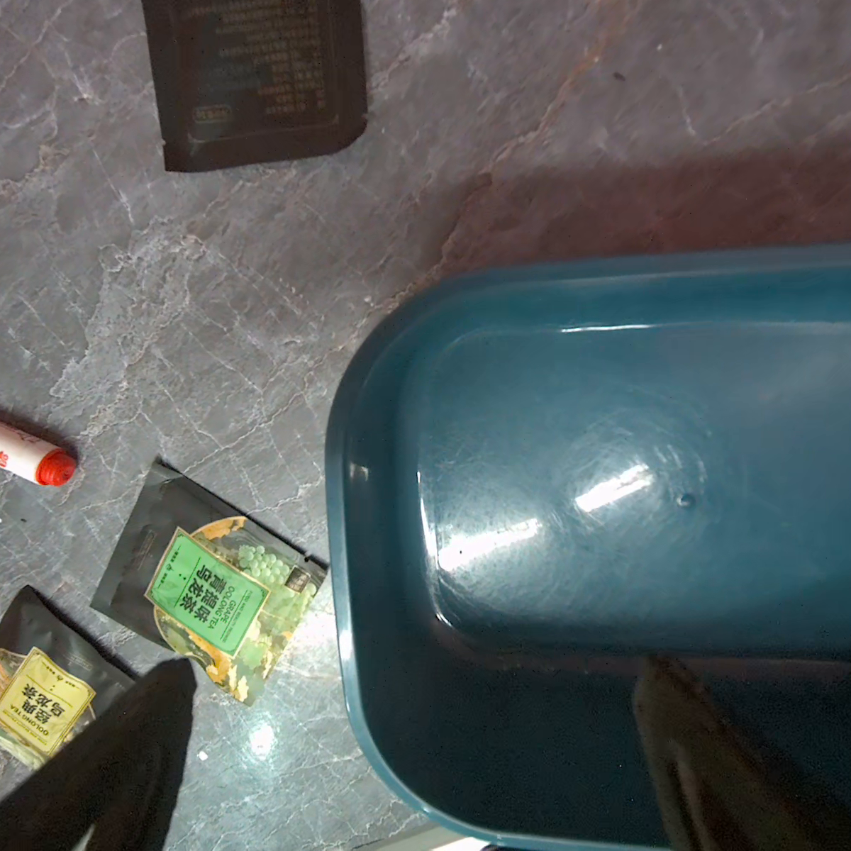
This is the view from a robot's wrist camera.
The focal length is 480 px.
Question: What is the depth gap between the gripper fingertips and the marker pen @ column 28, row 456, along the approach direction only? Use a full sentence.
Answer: The marker pen @ column 28, row 456 lies ahead of the gripper tips, along the gripper axis, by 11.1 centimeters.

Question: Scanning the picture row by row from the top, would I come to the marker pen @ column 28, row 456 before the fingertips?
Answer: Yes.

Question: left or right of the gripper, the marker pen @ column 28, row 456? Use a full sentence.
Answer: With the gripper as reference, the marker pen @ column 28, row 456 sits to the left.

